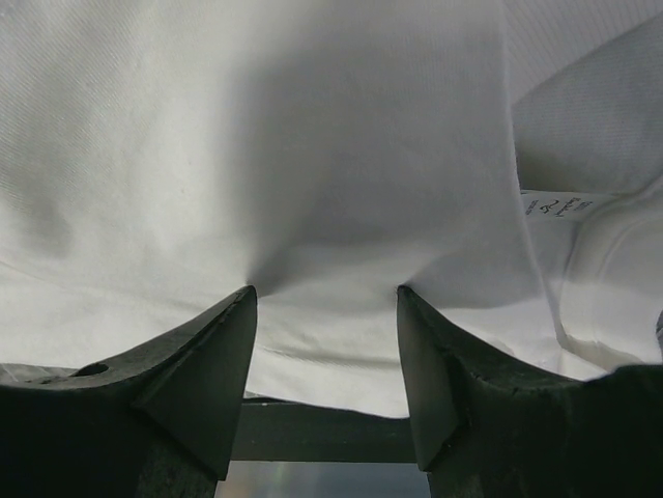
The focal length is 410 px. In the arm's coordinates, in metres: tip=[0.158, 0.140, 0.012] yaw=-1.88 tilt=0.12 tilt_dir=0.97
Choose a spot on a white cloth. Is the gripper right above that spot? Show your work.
White cloth: at (309, 150)
Spot straight below the gripper: (324, 297)
Gap right in the picture: about -0.003 m
Gap up in the picture: about 0.059 m
Picture right, in the arm's axes = (cos(yaw), sin(yaw)) = (cos(-1.88), sin(-1.88)) = (-0.304, -0.953)
Picture up, in the arm's axes = (-sin(yaw), cos(yaw)) = (0.953, -0.304)
Move = gap right * picture right + gap up * picture up = -0.003 * (-0.304, -0.953) + 0.059 * (0.953, -0.304) = (0.057, -0.015) m
New position = tip + move = (0.158, 0.140) + (0.057, -0.015) = (0.215, 0.125) m
Distance to move = sqrt(0.057^2 + (-0.015)^2) = 0.059 m
Lined up (within 0.02 m)? 0.059 >= 0.02, so no
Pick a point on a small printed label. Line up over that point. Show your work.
Small printed label: at (572, 206)
Spot straight below the gripper: (324, 297)
Gap right in the picture: about 0.069 m
Gap up in the picture: about 0.047 m
Picture right, in the arm's axes = (cos(yaw), sin(yaw)) = (cos(-1.88), sin(-1.88)) = (-0.304, -0.953)
Picture up, in the arm's axes = (-sin(yaw), cos(yaw)) = (0.953, -0.304)
Move = gap right * picture right + gap up * picture up = 0.069 * (-0.304, -0.953) + 0.047 * (0.953, -0.304) = (0.024, -0.080) m
New position = tip + move = (0.158, 0.140) + (0.024, -0.080) = (0.182, 0.060) m
Distance to move = sqrt(0.024^2 + (-0.080)^2) = 0.084 m
Already lined up (within 0.02 m)? 0.084 >= 0.02, so no
